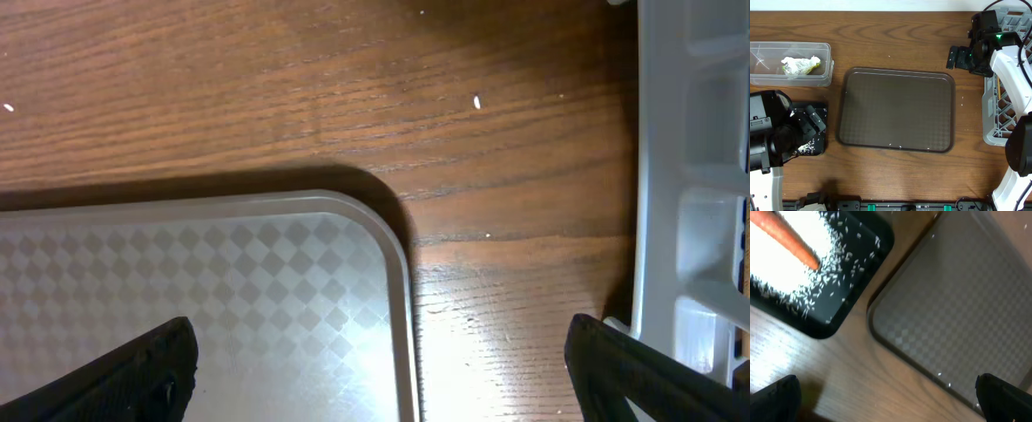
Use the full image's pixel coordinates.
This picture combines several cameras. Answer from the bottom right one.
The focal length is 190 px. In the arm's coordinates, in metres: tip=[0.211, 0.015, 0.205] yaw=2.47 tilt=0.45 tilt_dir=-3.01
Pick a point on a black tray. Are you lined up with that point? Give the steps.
Black tray: at (865, 246)
Spot straight below the gripper: (843, 321)
Gap right in the image ≈ 0.036 m
Gap up in the image ≈ 0.113 m
Image right, in the arm's axes = (cos(yaw), sin(yaw)) = (cos(2.47), sin(2.47)) = (-0.783, 0.622)
Image up, in the arm's axes = (-sin(yaw), cos(yaw)) = (-0.622, -0.783)
Move = gap right * image right + gap up * image up = 0.036 * (-0.783, 0.622) + 0.113 * (-0.622, -0.783) = (-0.098, -0.066) m
New position = tip + move = (0.211, 0.015) + (-0.098, -0.066) = (0.113, -0.051) m
Length of the move = sqrt((-0.098)^2 + (-0.066)^2) = 0.118 m
Lined up (within 0.02 m)? 0.118 >= 0.02, so no
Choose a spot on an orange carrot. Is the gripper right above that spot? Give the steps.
Orange carrot: at (780, 237)
Spot straight below the gripper: (843, 321)
Gap right in the image ≈ -0.077 m
Gap up in the image ≈ 0.111 m
Image right, in the arm's axes = (cos(yaw), sin(yaw)) = (cos(2.47), sin(2.47)) = (-0.783, 0.622)
Image up, in the arm's axes = (-sin(yaw), cos(yaw)) = (-0.622, -0.783)
Move = gap right * image right + gap up * image up = -0.077 * (-0.783, 0.622) + 0.111 * (-0.622, -0.783) = (-0.009, -0.135) m
New position = tip + move = (0.211, 0.015) + (-0.009, -0.135) = (0.202, -0.120) m
Length of the move = sqrt((-0.009)^2 + (-0.135)^2) = 0.135 m
Lined up (within 0.02 m)? 0.135 >= 0.02, so no
